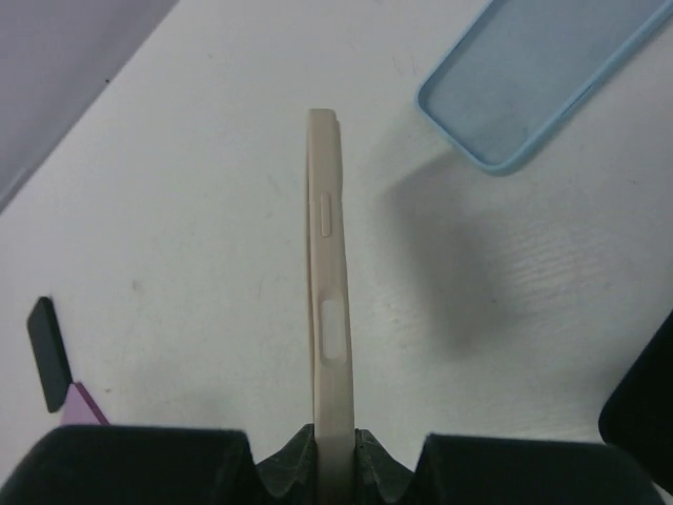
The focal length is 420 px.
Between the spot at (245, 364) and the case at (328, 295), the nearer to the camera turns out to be the case at (328, 295).
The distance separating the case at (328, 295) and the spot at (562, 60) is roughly 16.6 centimeters.
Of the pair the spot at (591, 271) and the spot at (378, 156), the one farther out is the spot at (378, 156).
